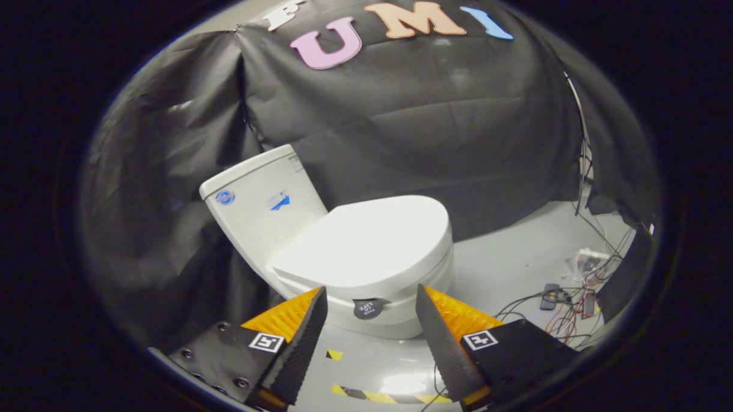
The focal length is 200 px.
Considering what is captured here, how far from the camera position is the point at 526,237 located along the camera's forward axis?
25.37 inches

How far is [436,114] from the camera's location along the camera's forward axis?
0.593 metres

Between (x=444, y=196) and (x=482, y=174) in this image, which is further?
(x=444, y=196)

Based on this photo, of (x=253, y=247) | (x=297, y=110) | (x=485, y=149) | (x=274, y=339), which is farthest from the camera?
(x=297, y=110)

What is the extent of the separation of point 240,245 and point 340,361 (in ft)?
1.547

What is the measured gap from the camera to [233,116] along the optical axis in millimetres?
644

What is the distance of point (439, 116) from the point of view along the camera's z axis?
23.38 inches

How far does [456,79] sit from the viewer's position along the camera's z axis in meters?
0.505

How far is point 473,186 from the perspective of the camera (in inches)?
26.97

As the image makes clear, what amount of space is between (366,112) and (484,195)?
0.584m

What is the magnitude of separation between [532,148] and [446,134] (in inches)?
14.73

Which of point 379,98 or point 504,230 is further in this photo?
point 504,230

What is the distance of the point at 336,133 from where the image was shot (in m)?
0.722

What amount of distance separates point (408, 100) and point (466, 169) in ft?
1.177

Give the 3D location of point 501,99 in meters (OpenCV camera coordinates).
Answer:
(0.479, -0.454, 0.486)

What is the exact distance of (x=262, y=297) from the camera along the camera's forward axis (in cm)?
63.6

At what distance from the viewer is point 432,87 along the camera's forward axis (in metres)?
0.547

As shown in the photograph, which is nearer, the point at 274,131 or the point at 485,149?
the point at 485,149

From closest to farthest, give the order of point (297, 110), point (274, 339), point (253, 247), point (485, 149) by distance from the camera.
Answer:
point (274, 339)
point (253, 247)
point (485, 149)
point (297, 110)

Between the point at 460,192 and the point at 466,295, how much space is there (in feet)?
1.449

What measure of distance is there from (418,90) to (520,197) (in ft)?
2.109

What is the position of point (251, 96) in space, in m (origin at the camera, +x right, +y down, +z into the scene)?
(-0.559, -0.617, 0.690)

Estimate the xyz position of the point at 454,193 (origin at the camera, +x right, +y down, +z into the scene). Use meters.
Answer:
(0.343, -0.057, 0.719)
